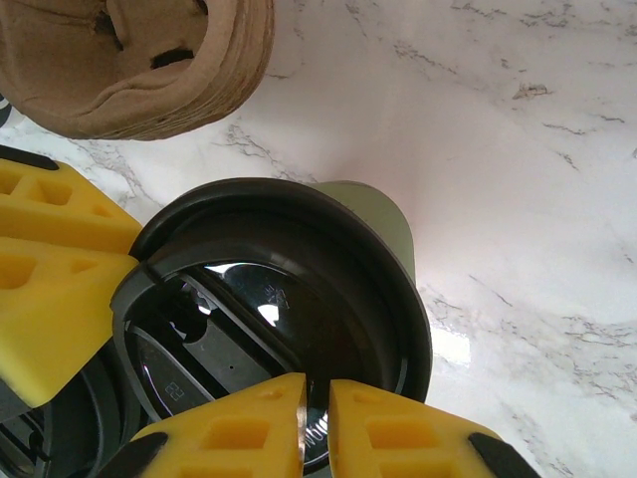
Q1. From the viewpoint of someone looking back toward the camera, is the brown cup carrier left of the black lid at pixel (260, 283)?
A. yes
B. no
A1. B. no

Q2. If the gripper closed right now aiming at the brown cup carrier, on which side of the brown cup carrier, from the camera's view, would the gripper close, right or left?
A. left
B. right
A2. B. right

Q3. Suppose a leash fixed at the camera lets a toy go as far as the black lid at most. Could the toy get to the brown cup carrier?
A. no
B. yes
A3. A. no

